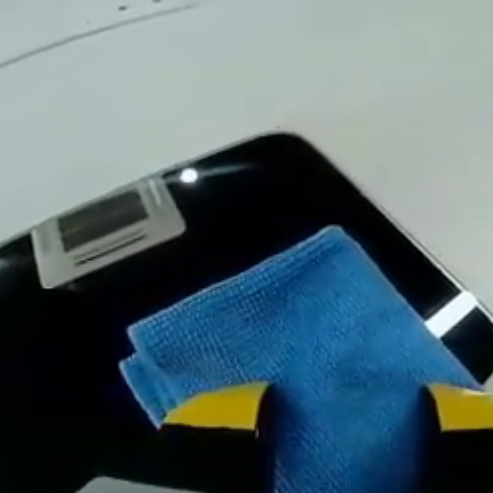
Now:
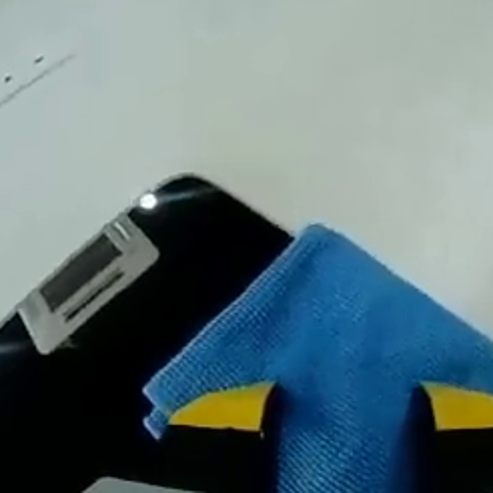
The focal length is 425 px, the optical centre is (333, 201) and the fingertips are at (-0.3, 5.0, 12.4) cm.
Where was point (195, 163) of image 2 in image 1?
[290, 126]
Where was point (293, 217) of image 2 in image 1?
[375, 198]
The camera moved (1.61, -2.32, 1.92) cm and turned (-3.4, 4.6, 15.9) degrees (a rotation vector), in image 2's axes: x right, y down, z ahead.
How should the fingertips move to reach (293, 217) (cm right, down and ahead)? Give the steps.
Match in image 1: (375, 198)
Lens distortion: small
With the camera's turn undone = (375, 198) rotated by (3.4, -4.6, -15.9) degrees = (335, 166)
Disparity in y = 166 - 217 = -51 px
Pixels from centre = 166 - 201 = -35 px
Depth = (focal length * move down - pixels from centre * move ahead) / disparity = (425 * (-2.32) - (-35) * 1.92) / (-51) = (-986 - (-67.2)) / (-51) = -918.8 / (-51) = 18.0 cm
Right of the camera = (x - centre x) * depth / focal length = (293 - 333) * 18.0 / 425 = -1.7 cm
Down from the camera = (y - centre y) * depth / focal length = (217 - 201) * 18.0 / 425 = 0.7 cm
From the fingertips = (right, down, depth) - fingertips = (-1.7, 0.7, 18.0) - (-0.3, 5.0, 12.4) = (-1.4, -4.3, 5.6) cm
If I closed now, would that point be between the fingertips? no
